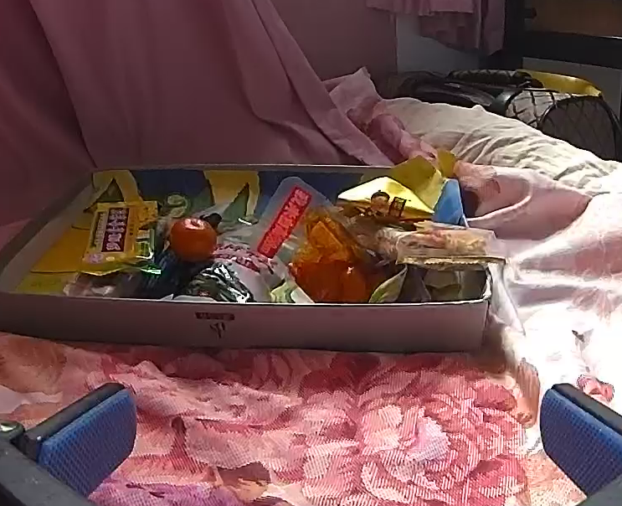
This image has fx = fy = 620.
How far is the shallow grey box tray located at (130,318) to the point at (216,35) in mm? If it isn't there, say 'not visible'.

479 millimeters.

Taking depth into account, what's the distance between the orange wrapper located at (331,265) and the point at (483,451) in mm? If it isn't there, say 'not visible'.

170 millimeters.

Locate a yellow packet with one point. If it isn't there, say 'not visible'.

(117,232)

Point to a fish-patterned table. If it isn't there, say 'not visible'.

not visible

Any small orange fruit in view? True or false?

True.

